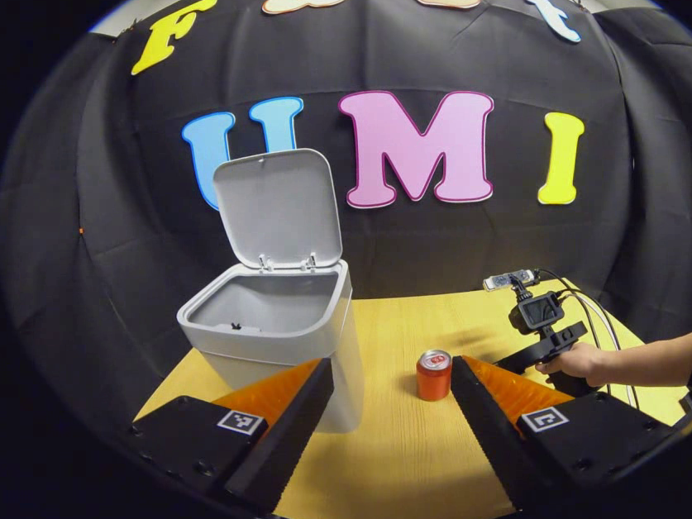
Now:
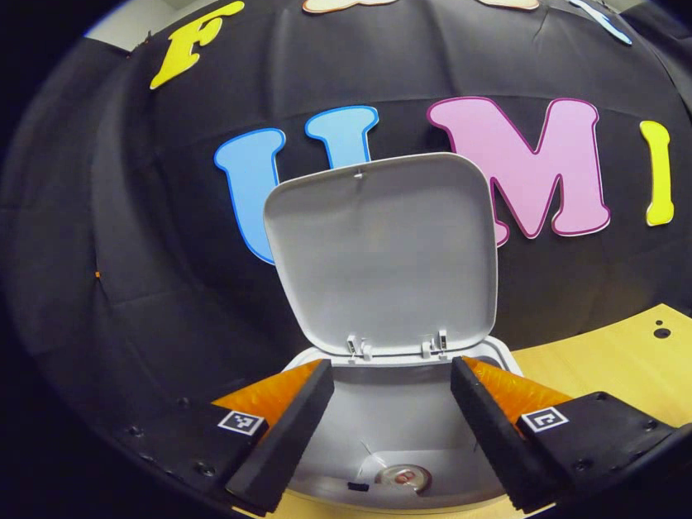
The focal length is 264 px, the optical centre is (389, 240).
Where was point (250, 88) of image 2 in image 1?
[211, 78]
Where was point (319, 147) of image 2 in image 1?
[259, 127]
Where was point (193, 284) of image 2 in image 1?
[160, 233]
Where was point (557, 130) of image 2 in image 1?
[447, 117]
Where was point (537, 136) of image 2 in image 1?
[427, 122]
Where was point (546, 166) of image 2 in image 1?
[432, 145]
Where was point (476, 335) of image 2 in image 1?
[333, 258]
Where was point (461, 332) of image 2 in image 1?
[325, 256]
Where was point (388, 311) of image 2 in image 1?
[281, 239]
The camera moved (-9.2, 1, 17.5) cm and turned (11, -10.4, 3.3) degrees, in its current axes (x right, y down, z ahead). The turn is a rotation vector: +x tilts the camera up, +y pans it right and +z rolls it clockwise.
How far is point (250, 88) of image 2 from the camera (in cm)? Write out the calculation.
Match in image 1: (211, 78)
Lens distortion: too large to triangulate
Depth ~ 38.8 cm
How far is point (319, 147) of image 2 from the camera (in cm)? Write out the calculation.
Match in image 1: (259, 127)
Lens distortion: too large to triangulate
Depth ~ 42.0 cm
